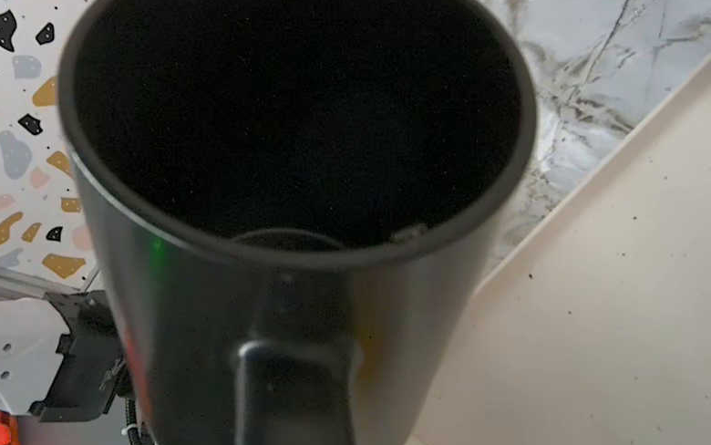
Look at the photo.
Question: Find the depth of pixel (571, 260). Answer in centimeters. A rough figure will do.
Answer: Approx. 33 cm.

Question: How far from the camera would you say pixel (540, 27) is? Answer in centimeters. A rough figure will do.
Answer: Approx. 39 cm.

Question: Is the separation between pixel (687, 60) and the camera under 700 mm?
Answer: Yep.

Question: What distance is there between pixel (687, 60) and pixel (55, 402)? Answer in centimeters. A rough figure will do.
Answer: Approx. 45 cm.

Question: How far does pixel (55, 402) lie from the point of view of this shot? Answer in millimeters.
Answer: Approx. 447 mm.

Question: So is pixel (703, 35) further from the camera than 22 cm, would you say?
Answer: Yep.

